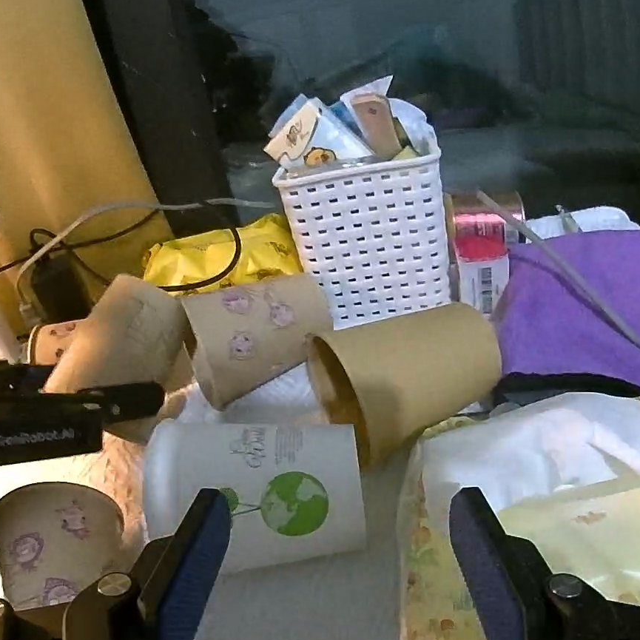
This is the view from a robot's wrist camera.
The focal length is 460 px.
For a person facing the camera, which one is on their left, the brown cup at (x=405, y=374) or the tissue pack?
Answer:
the tissue pack
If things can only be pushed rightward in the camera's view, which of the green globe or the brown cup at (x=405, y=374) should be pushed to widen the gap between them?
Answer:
the brown cup
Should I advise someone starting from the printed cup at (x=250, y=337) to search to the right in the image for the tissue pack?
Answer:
yes
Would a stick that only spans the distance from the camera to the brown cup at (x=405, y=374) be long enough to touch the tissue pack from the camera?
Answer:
yes
